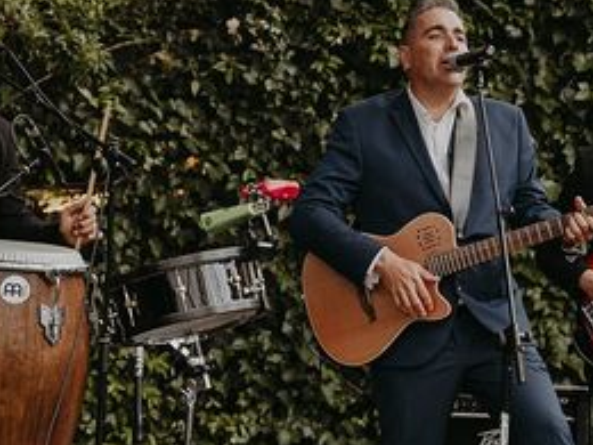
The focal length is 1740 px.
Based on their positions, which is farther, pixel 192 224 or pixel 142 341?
pixel 192 224

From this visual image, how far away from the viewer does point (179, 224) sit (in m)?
8.11

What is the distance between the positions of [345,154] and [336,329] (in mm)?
572

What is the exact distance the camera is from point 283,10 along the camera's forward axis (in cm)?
822

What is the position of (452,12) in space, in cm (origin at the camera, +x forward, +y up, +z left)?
(554, 66, -50)

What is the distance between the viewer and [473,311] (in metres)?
5.41

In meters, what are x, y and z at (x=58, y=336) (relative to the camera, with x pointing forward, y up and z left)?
(5.14, -0.34, 0.70)

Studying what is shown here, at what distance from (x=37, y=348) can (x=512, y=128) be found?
172 centimetres

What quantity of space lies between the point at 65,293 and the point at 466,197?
51.5 inches

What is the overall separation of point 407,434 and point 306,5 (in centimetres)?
329

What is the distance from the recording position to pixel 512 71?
8090 mm

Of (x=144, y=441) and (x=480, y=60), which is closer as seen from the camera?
(x=480, y=60)

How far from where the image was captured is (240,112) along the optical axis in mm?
8209

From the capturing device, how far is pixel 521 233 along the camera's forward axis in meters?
5.32

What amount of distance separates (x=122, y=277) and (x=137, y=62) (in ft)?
10.8

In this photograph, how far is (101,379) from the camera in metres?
4.55

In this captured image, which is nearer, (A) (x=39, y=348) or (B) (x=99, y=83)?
(A) (x=39, y=348)

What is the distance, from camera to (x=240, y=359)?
807cm

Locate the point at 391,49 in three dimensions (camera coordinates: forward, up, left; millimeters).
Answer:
(8071, 798, -437)

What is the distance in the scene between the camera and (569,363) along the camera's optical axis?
7985 mm

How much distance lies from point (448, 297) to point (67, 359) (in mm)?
1191
